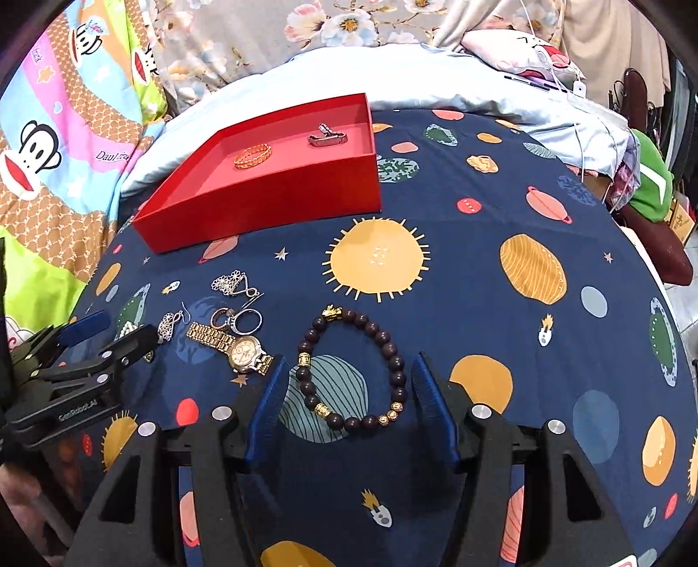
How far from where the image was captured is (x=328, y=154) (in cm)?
28.6

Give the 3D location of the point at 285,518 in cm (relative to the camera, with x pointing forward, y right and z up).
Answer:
(9.3, -3.1, -10.7)

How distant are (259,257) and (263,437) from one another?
14.6 cm

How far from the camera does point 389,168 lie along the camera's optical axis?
242 millimetres

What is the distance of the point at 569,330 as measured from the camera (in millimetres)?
120

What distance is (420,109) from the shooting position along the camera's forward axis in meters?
0.33

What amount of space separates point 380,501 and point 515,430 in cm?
6.7

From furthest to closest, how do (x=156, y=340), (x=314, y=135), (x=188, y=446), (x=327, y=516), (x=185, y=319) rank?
(x=314, y=135), (x=185, y=319), (x=156, y=340), (x=327, y=516), (x=188, y=446)

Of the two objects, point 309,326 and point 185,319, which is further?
point 185,319

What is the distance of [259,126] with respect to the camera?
13.31 inches

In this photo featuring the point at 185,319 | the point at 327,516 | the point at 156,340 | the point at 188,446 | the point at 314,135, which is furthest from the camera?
the point at 314,135

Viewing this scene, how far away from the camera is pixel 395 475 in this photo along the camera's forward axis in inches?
3.94

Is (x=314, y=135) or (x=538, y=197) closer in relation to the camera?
(x=538, y=197)

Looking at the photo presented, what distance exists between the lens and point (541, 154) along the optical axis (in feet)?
0.78

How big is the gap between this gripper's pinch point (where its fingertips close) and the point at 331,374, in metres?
0.01

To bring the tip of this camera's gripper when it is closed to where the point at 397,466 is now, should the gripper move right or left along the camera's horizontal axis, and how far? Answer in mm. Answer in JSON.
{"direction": "right", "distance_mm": 20}

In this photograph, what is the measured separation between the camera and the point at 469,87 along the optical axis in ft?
1.15

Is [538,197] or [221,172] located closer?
[538,197]

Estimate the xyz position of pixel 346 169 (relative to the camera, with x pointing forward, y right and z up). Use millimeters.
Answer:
(170, -3, 84)

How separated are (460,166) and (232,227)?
22.1cm

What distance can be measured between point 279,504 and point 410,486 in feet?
0.20

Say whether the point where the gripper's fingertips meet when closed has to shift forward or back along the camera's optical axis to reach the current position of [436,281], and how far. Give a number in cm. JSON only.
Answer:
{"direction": "forward", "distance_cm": 2.8}

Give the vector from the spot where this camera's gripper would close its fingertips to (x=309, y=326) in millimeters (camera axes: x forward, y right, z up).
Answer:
(26, -25, 17)

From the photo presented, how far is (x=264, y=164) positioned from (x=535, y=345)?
13.46 inches

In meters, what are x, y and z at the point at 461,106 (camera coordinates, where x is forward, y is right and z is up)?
(0.324, 0.175, 0.294)

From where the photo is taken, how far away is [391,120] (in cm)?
32.1
